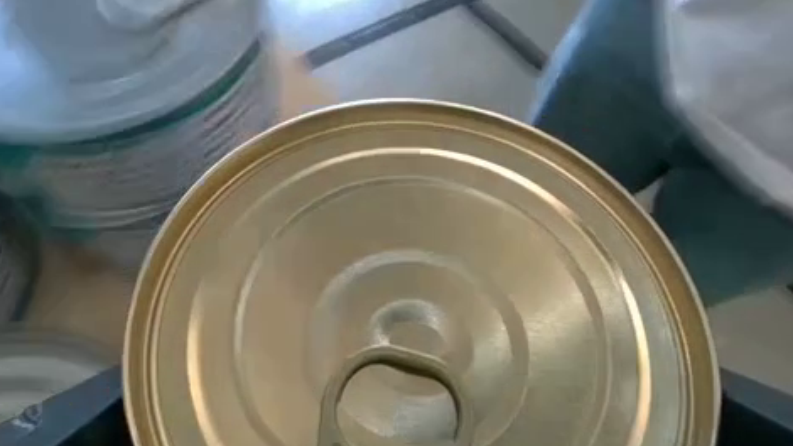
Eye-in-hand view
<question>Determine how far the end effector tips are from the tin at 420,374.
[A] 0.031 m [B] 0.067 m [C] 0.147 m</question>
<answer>A</answer>
